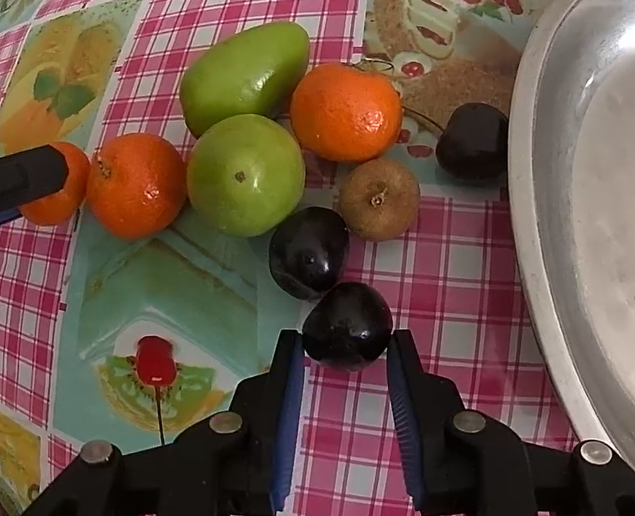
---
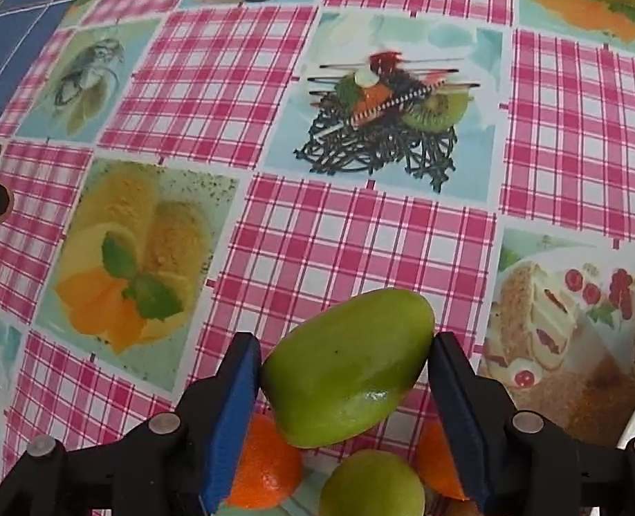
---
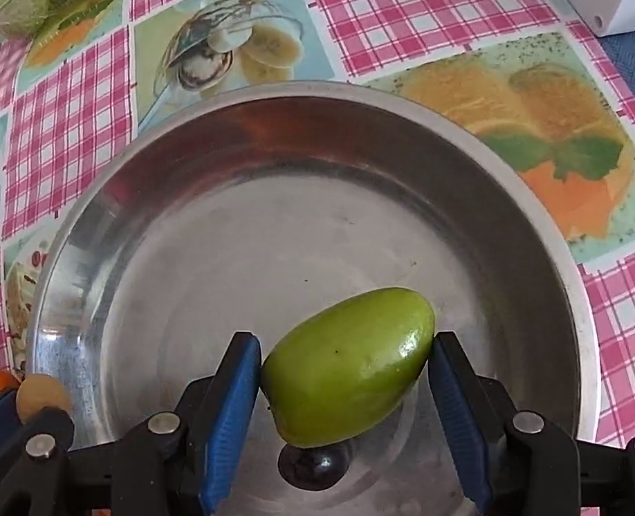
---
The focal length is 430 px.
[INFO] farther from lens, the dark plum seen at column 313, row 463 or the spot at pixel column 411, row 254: the spot at pixel column 411, row 254
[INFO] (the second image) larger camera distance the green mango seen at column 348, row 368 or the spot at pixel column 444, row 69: the spot at pixel column 444, row 69
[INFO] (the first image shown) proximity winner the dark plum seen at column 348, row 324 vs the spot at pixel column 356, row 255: the dark plum seen at column 348, row 324
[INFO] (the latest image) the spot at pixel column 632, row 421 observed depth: 13 cm
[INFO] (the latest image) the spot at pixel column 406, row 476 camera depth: 15 cm
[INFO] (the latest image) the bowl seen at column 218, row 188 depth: 19 cm
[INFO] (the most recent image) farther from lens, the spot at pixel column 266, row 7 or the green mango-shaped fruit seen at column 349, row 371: the spot at pixel column 266, row 7
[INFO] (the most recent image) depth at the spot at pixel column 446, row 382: 10 cm
